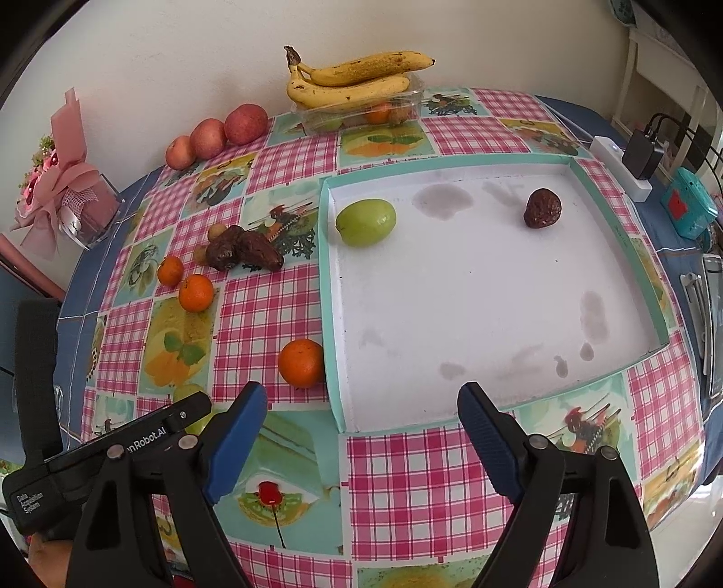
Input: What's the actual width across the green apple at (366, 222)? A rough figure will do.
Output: 49 millimeters.
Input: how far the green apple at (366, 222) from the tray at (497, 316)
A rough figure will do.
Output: 126 millimeters.
